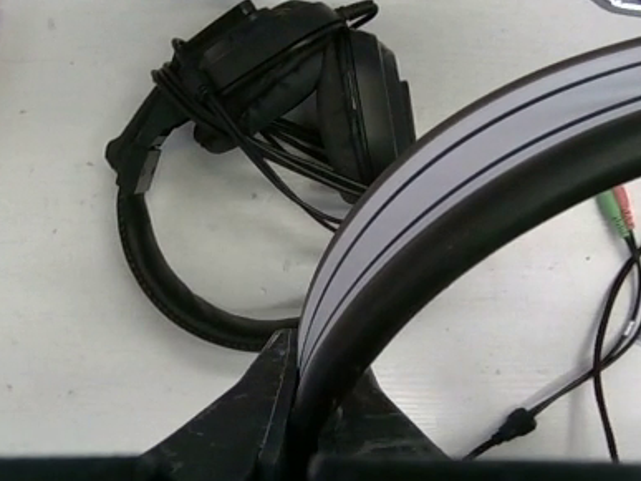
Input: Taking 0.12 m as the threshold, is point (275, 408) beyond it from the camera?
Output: No.
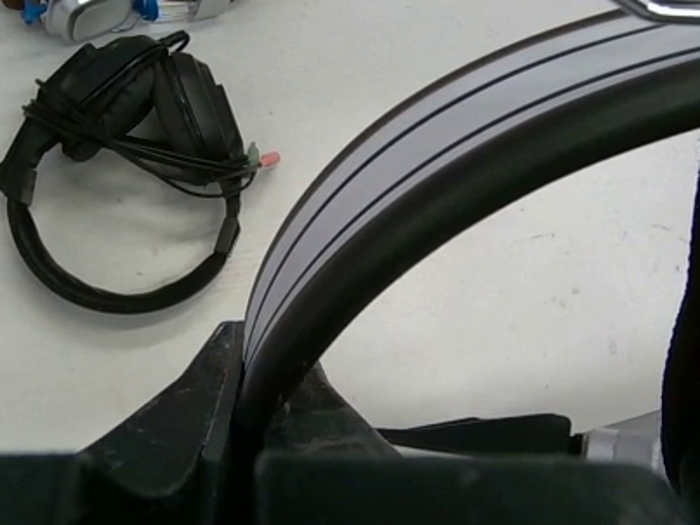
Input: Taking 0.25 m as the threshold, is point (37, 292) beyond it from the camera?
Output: Yes.
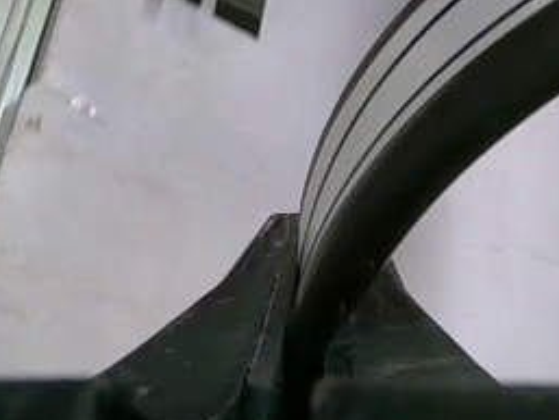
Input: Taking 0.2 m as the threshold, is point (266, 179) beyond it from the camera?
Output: Yes.
